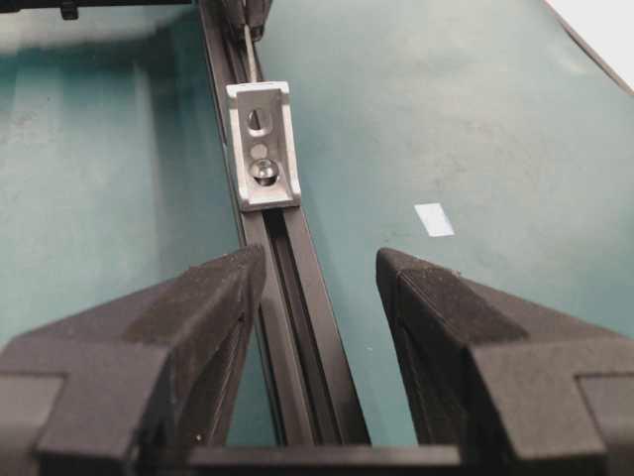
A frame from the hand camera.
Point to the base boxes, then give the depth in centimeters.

not in this picture

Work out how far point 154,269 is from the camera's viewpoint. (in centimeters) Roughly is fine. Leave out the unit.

22

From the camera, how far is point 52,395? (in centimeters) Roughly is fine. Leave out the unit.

9

